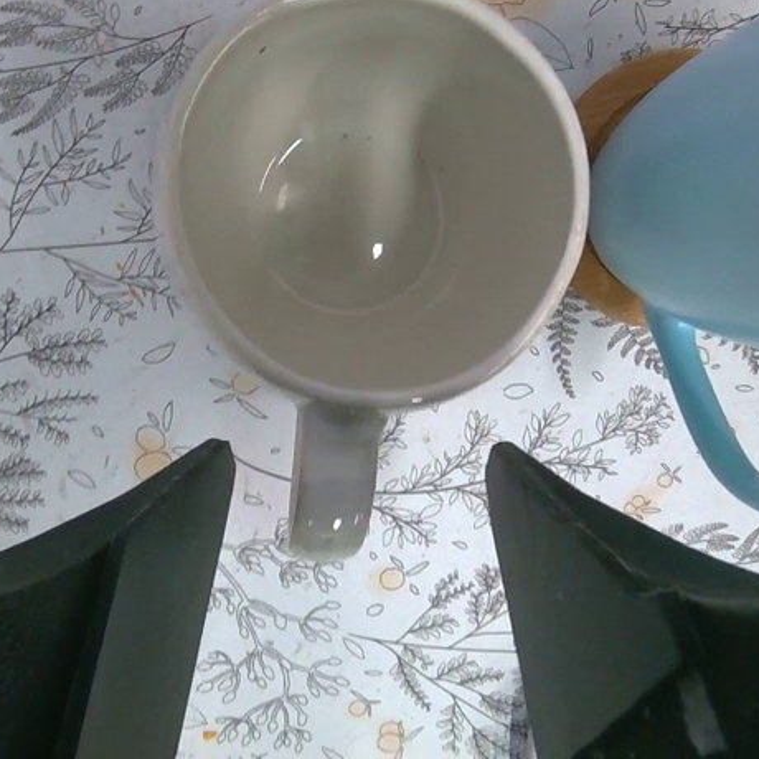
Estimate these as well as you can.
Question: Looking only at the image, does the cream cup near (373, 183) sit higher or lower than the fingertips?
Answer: Higher.

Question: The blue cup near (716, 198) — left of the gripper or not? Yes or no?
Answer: No.

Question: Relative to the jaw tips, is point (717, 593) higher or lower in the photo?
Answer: Lower.

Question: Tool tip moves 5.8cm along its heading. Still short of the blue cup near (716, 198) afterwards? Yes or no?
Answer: No.

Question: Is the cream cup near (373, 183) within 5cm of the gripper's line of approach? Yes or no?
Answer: Yes.

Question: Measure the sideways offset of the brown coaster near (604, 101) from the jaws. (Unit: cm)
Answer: Right by 7.8cm.

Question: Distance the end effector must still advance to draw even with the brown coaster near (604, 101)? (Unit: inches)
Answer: 4.5in.

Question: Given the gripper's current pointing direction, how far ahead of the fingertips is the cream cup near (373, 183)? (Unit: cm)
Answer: 7.3cm.

